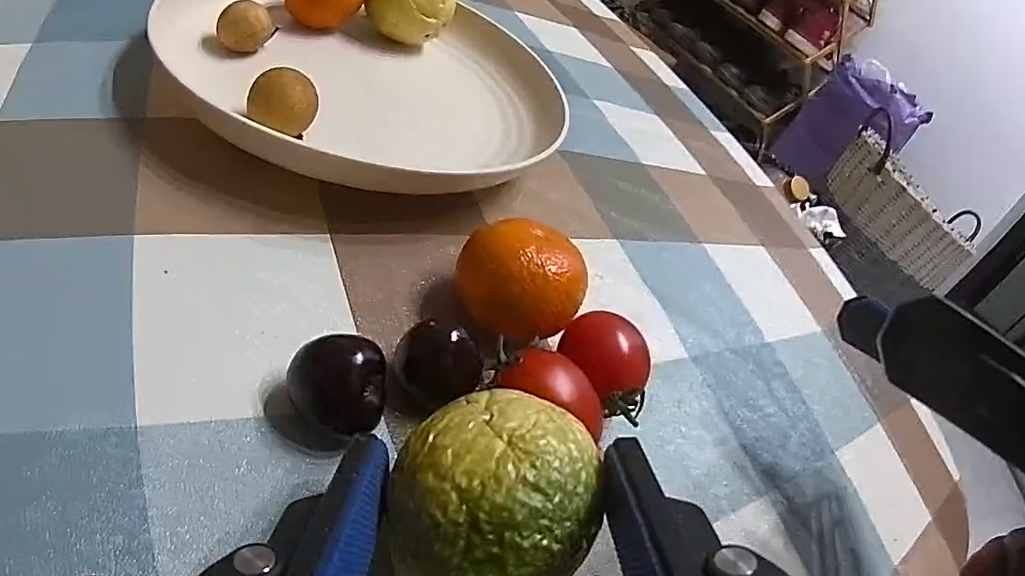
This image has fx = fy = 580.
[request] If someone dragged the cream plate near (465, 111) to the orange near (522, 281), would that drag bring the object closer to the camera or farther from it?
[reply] Closer
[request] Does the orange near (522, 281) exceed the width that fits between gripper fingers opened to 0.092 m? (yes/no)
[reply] No
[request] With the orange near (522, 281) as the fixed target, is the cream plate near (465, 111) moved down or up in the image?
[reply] Down
